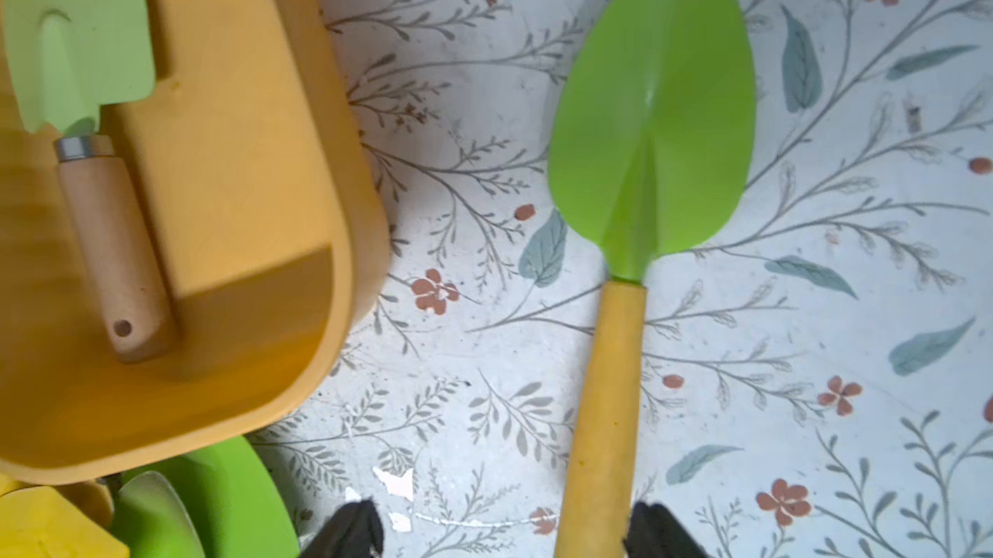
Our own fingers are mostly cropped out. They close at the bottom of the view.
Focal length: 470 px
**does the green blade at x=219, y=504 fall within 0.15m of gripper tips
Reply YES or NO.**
NO

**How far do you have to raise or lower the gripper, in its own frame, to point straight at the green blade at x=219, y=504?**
down: 0.109m

